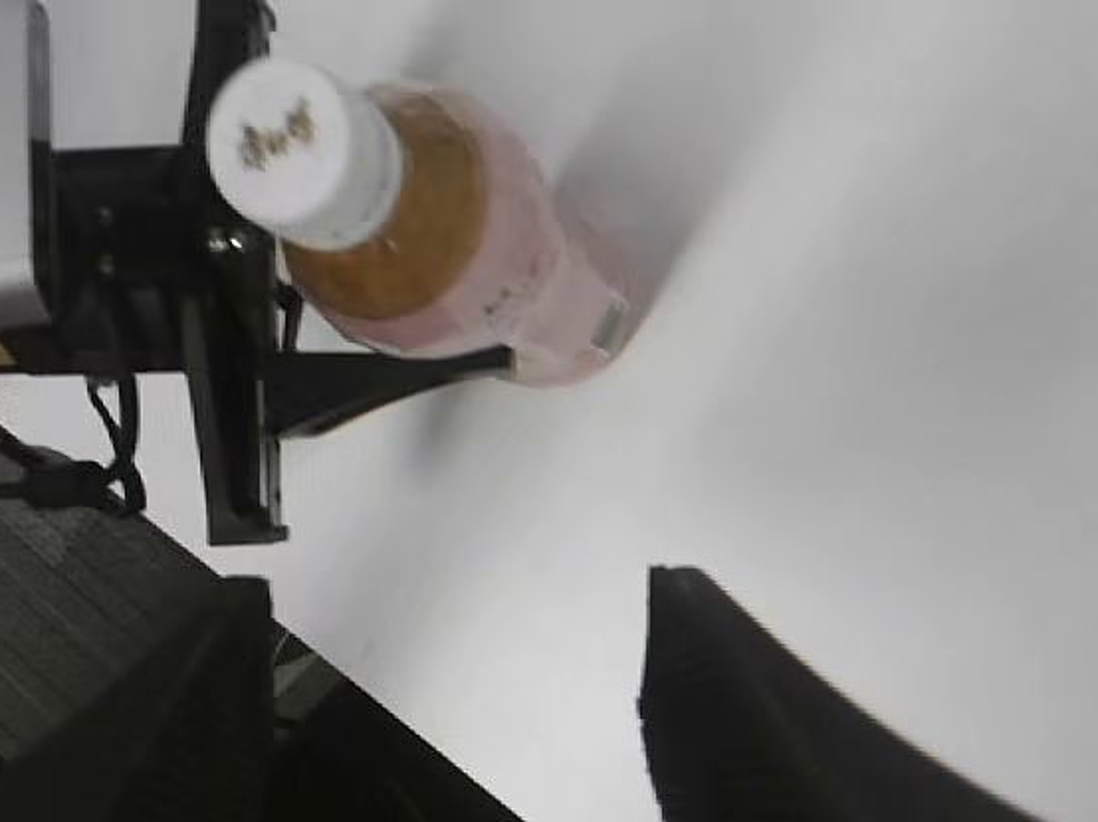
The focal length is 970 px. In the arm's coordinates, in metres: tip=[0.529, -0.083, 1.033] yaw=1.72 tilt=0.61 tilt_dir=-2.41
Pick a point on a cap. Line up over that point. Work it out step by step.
Cap: pixel (302, 149)
Going straight down, the gripper lands at: (691, 551)
Gap right in the image: about -0.043 m
Gap up in the image: about 0.082 m
Image right, in the arm's axes = (cos(yaw), sin(yaw)) = (cos(1.72), sin(1.72)) = (-0.149, 0.989)
Image up, in the arm's axes = (-sin(yaw), cos(yaw)) = (-0.989, -0.149)
Move = gap right * image right + gap up * image up = -0.043 * (-0.149, 0.989) + 0.082 * (-0.989, -0.149) = (-0.075, -0.055) m
Target = tip + move = (0.529, -0.083) + (-0.075, -0.055) = (0.454, -0.138) m
Distance to move = sqrt((-0.075)^2 + (-0.055)^2) = 0.093 m
Already lined up (within 0.02 m)? 0.093 >= 0.02, so no
